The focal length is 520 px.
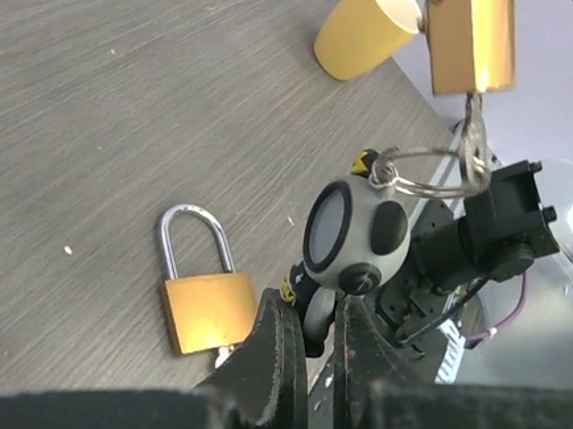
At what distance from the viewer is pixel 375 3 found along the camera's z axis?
504mm

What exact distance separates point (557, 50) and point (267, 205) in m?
0.454

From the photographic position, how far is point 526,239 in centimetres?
41.9

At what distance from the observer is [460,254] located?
1.548 feet

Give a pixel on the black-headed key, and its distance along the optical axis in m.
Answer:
(355,230), 0.113 m

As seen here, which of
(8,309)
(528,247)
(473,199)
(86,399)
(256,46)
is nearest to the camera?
(86,399)

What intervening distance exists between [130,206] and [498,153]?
0.589m

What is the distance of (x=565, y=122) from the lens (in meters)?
0.687

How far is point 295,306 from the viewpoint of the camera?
12.5 cm

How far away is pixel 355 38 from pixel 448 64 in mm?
482

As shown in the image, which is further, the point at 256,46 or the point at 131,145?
the point at 256,46

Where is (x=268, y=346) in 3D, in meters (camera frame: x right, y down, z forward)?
(-0.003, 0.025, 0.098)

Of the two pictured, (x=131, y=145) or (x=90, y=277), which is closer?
(x=90, y=277)

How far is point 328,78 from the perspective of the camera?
584mm

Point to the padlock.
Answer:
(470, 5)

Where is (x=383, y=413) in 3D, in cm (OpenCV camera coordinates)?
(0.7, 1.5, 3.8)

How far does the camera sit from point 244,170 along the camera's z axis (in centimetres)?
44.7

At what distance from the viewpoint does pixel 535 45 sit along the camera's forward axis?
64.5 centimetres

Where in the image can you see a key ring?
[428,168]

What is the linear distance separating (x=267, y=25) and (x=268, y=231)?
24.7 centimetres
